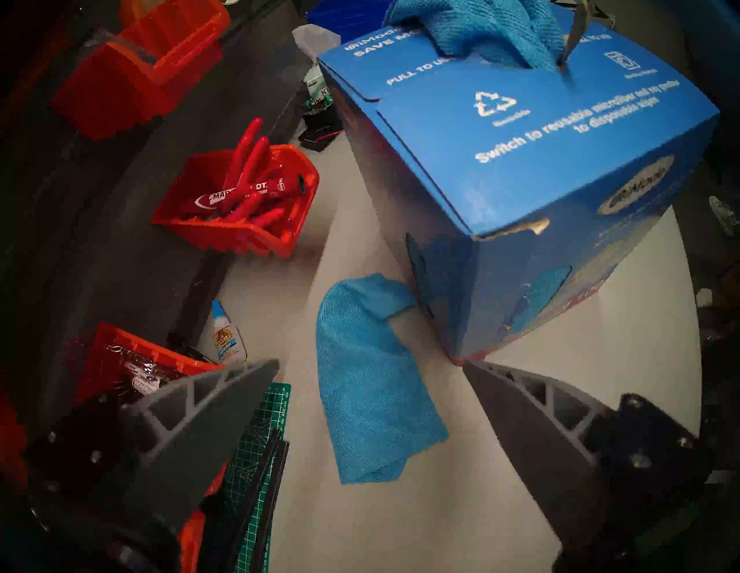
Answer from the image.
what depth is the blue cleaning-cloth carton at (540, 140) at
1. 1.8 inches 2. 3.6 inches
2
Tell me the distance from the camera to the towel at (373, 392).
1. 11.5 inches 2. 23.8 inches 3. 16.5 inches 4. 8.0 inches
1
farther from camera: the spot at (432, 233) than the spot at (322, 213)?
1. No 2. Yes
1
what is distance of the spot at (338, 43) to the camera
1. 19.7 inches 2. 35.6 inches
1
